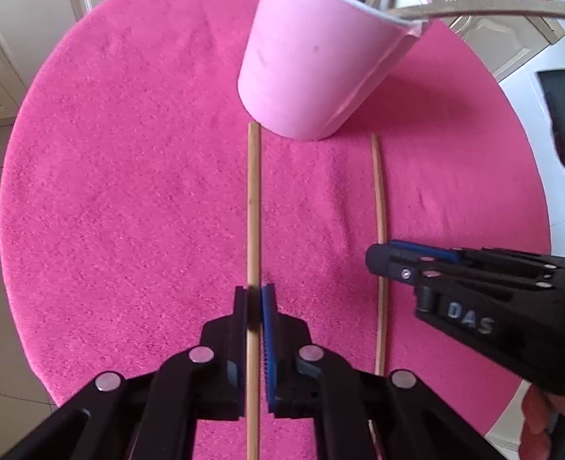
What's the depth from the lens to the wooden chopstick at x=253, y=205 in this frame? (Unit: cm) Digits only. 15.2
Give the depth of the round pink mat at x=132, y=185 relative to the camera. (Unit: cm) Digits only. 14.3
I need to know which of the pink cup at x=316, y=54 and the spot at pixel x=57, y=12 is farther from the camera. spot at pixel x=57, y=12
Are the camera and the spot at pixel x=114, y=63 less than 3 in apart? No.
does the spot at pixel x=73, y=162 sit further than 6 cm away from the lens Yes.
